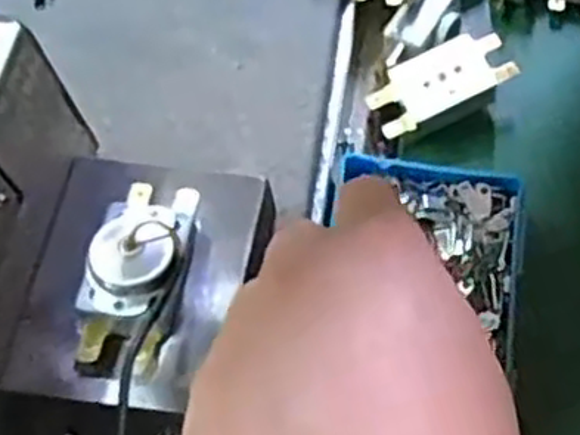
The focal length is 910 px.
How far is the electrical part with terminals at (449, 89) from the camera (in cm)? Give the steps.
Edges: (369, 109), (500, 38)
Real span: about 6.0 cm
Span in the image = sqrt((500 - 369)^2 + (109 - 38)^2) = 149 px
Distance = focal length * real span / span in the image = 910 * 6.0 / 149 = 36.6 cm
